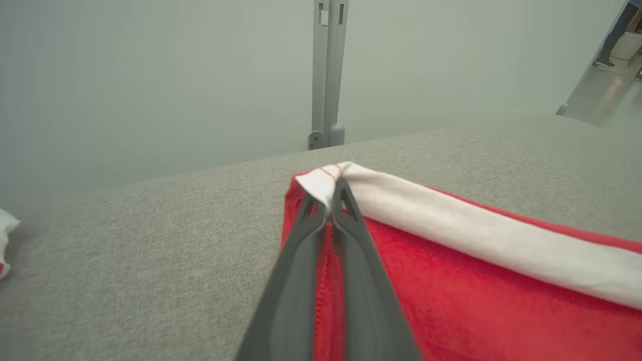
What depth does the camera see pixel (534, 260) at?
14.1 cm
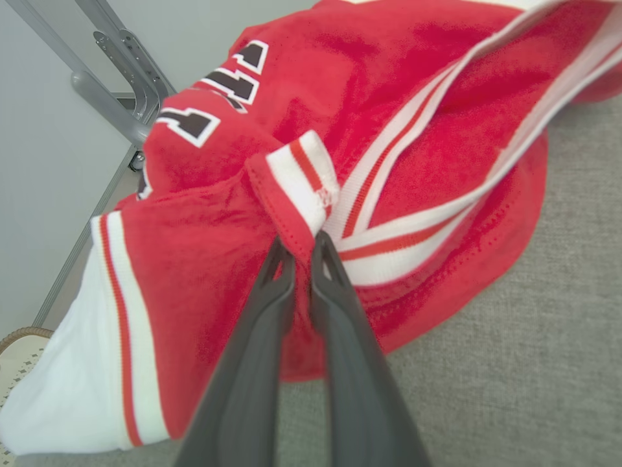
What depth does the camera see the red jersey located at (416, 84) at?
14.5 cm
